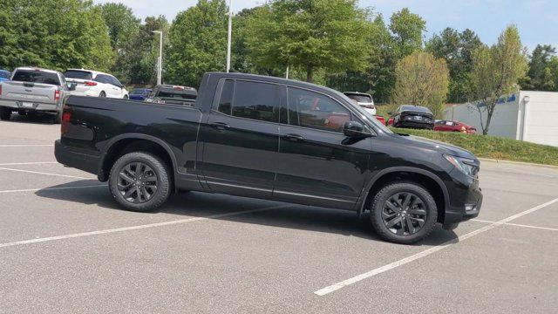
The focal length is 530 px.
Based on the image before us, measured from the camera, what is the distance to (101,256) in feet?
16.5

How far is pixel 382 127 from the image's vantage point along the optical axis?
6570 mm

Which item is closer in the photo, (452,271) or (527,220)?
(452,271)

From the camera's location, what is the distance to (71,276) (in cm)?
447

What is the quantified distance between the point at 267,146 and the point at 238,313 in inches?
112

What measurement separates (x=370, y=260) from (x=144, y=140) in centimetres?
332

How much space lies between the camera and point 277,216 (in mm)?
7418

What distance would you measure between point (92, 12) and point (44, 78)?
39494 mm

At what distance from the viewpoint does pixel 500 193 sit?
1138 cm

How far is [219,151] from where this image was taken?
6625 millimetres

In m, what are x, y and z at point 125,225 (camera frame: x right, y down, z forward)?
(-1.79, 0.80, 6.26)

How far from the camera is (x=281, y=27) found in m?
28.0

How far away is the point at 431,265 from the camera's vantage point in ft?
18.3

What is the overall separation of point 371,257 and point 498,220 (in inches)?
139

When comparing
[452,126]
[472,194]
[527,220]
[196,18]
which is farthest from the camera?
[196,18]

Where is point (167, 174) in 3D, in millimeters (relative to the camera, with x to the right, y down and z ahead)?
(-1428, 230, 6852)

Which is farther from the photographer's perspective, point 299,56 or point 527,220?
point 299,56

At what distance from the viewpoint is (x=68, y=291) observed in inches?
164

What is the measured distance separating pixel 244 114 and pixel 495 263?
11.1 feet

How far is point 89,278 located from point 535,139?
3563cm

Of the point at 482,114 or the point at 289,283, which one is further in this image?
the point at 482,114

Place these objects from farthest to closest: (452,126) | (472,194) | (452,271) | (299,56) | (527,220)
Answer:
(452,126)
(299,56)
(527,220)
(472,194)
(452,271)

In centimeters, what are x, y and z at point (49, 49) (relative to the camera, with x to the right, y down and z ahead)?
(-1971, -924, 4578)
